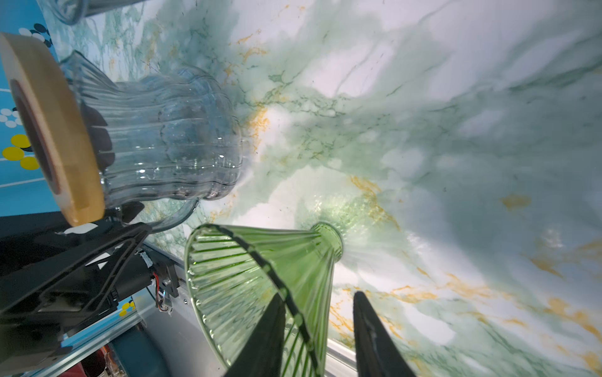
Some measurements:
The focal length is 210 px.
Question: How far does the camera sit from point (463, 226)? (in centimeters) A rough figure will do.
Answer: 11 centimetres from the camera.

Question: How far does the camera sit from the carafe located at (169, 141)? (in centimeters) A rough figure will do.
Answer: 14 centimetres from the camera.

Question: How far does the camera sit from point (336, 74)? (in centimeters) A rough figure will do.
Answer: 13 centimetres from the camera.

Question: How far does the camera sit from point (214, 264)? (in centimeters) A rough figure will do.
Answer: 13 centimetres from the camera.

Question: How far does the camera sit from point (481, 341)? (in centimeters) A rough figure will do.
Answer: 12 centimetres from the camera.

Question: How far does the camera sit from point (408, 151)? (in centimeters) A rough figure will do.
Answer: 11 centimetres from the camera.

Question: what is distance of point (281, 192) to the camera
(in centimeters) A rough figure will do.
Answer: The camera is 18 centimetres from point (281, 192).

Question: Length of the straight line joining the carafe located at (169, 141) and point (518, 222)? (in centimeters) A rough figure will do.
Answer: About 20 centimetres apart.

